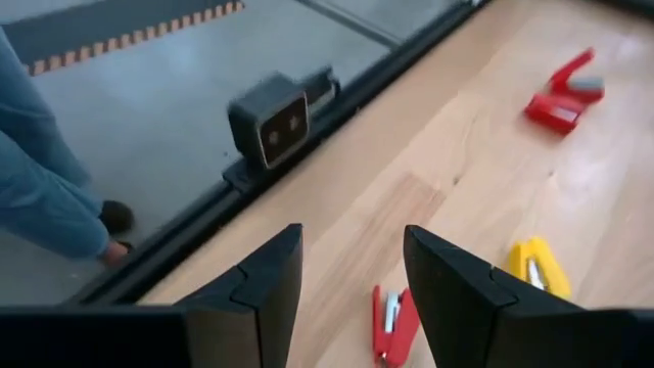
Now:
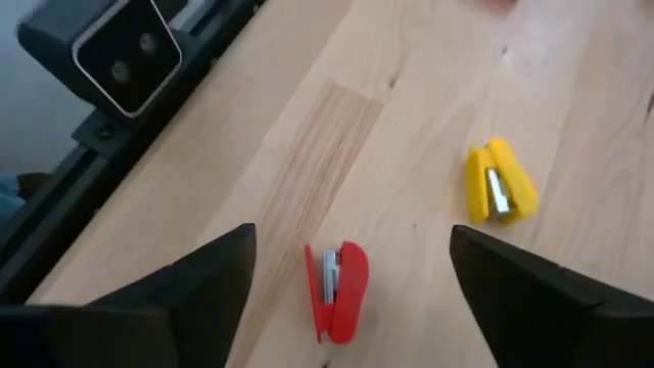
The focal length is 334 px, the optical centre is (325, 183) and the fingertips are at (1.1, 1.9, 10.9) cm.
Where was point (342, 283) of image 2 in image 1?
[401, 318]
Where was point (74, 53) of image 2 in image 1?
[258, 121]
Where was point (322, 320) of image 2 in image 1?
[380, 345]
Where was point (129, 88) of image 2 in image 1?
[273, 148]
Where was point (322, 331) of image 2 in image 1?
[379, 355]
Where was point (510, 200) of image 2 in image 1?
[546, 287]
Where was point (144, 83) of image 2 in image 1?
[282, 147]
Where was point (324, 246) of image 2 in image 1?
[389, 290]
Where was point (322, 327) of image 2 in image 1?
[379, 350]
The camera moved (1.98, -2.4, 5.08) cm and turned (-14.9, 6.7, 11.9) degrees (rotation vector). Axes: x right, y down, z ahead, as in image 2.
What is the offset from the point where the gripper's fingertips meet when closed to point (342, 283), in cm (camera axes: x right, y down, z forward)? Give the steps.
Match in image 1: (401, 318)
Lens distortion: small
Without the rotation = (401, 318) rotated by (14.9, -6.7, -11.9) degrees = (373, 211)
Shift in y = 211 - 283 = -72 px
Pixels from centre = 211 - 183 = 28 px
Depth = (focal length * move down - pixels from centre * move ahead) / shift = (334 * (-2.4) - 28 * 5.08) / (-72) = (-801.6 - 142.24) / (-72) = -943.84 / (-72) = 13.1 cm
Right of the camera = (x - centre x) * depth / focal length = (342 - 325) * 13.1 / 334 = 0.7 cm
Down from the camera = (y - centre y) * depth / focal length = (283 - 183) * 13.1 / 334 = 3.9 cm
Offset = (right, down, depth) - fingertips = (0.7, 3.9, 13.1) - (1.1, 1.9, 10.9) = (-0.4, 2.0, 2.2) cm
Between the fingers? no
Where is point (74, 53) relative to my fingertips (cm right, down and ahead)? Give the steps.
Match in image 1: (258, 121)
Lens distortion: small
Without the rotation = (258, 121) rotated by (14.9, -6.7, -11.9) degrees = (186, 43)
Shift in x = 186 - 74 = 112 px
Pixels from centre = 186 - 325 = -139 px
Depth = (focal length * move right - pixels from centre * move ahead) / shift = (334 * 1.98 - (-139) * 5.08) / 112 = (661.32 - (-706.12)) / 112 = 1367.44 / 112 = 12.2 cm
Right of the camera = (x - centre x) * depth / focal length = (74 - 325) * 12.2 / 334 = -9.2 cm
Down from the camera = (y - centre y) * depth / focal length = (53 - 183) * 12.2 / 334 = -4.7 cm
Offset = (right, down, depth) - fingertips = (-9.2, -4.7, 12.2) - (1.1, 1.9, 10.9) = (-10.3, -6.6, 1.3) cm
Between the fingers? no
